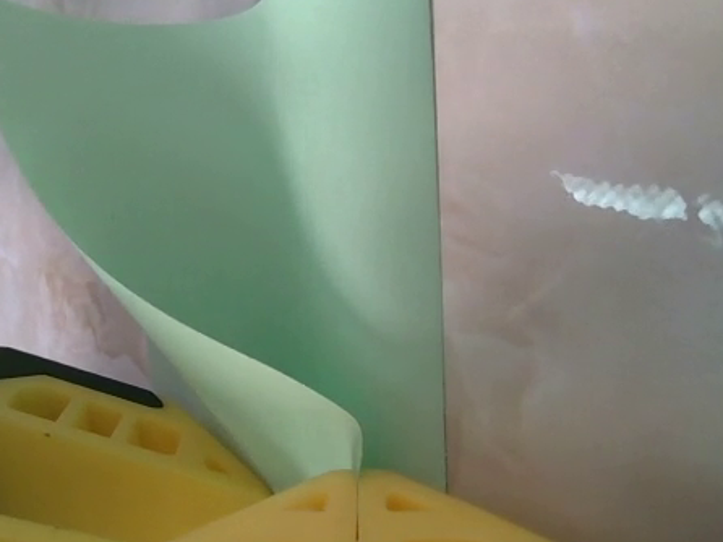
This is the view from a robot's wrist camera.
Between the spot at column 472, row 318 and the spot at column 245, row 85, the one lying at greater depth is the spot at column 245, row 85.
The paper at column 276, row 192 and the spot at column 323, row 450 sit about 4.3 cm from each other.
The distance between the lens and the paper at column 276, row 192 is 10.9 cm.
